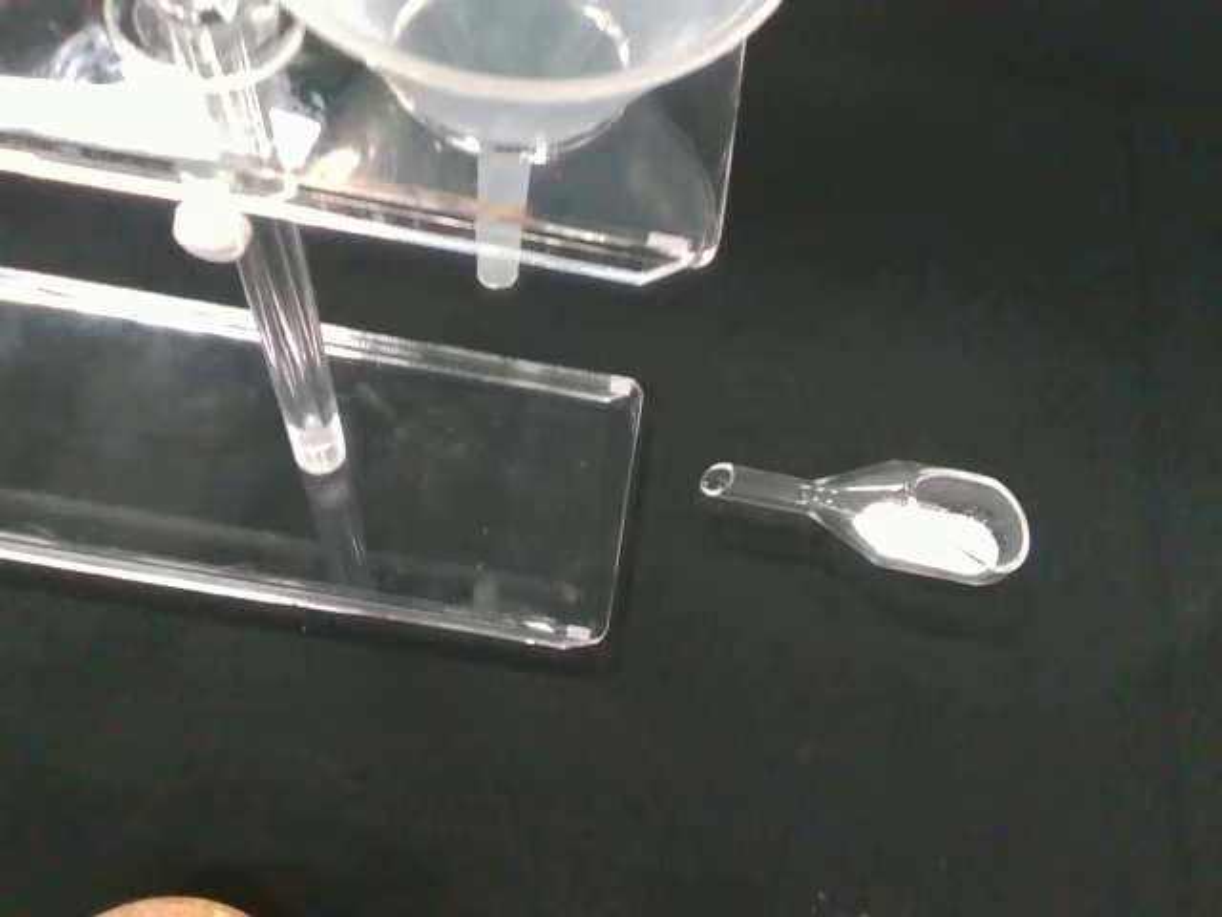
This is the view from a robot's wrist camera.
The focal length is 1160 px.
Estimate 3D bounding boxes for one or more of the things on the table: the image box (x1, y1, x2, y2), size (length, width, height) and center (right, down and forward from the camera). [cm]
clear glass scoop: [701, 460, 1029, 586], [10.4, 3.1, 2.6], [8.3, 1.6, 37.6] cm

